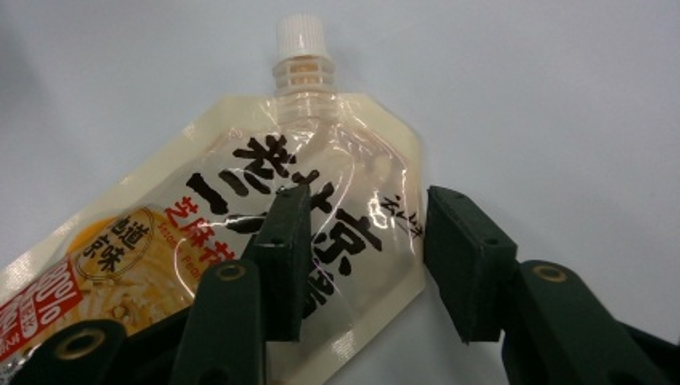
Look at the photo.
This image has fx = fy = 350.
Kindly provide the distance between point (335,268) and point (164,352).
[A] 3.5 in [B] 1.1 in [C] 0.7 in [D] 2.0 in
[D]
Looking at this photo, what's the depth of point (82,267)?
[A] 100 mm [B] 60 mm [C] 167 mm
[A]
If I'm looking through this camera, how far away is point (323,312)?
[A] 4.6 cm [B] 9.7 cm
[B]
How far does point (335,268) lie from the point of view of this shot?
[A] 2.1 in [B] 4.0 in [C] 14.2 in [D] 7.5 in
[B]
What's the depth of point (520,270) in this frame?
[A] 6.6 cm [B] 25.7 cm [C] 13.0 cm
[A]
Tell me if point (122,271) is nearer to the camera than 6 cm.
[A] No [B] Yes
[A]
